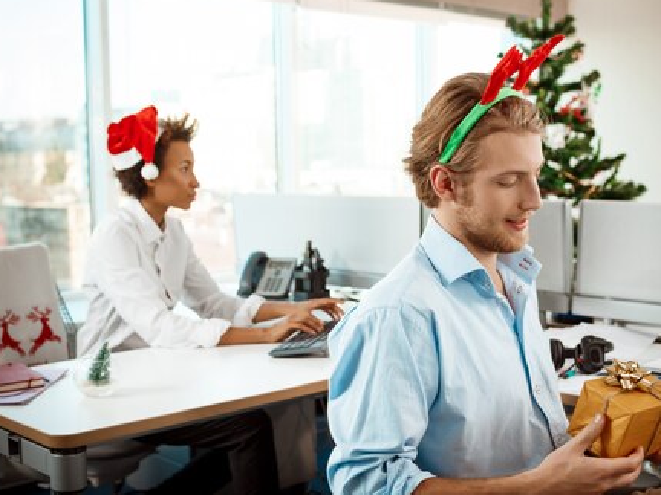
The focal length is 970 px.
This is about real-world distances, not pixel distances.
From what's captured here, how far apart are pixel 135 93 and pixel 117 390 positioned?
217 cm

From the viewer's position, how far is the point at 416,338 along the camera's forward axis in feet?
4.74

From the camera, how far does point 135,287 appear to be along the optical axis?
2.86m

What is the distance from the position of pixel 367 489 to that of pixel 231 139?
3.53 meters

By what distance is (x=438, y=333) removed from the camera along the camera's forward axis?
147 cm

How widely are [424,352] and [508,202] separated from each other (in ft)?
0.95

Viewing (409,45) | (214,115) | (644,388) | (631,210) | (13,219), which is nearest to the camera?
(644,388)

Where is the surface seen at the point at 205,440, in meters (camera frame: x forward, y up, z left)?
(2.71, -0.54, 0.35)

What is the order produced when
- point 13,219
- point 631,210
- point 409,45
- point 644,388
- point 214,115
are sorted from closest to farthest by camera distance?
point 644,388, point 631,210, point 13,219, point 214,115, point 409,45

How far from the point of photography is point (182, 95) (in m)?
4.49

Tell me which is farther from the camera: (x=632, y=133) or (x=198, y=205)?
(x=632, y=133)

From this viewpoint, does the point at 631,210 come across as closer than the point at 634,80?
Yes

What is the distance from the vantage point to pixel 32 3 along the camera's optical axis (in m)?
3.97

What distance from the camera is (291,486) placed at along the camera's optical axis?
342 centimetres

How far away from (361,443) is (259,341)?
147 cm

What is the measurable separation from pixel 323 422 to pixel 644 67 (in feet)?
9.85

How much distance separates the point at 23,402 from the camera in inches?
88.1

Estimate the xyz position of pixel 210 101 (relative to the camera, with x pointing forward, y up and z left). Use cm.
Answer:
(464, 69, 57)

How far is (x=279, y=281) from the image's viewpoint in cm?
349

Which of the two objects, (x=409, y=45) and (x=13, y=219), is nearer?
(x=13, y=219)

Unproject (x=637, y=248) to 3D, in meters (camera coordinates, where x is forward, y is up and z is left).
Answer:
(2.78, 0.00, -0.90)

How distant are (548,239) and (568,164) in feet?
3.50

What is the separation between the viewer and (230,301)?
3.26 metres
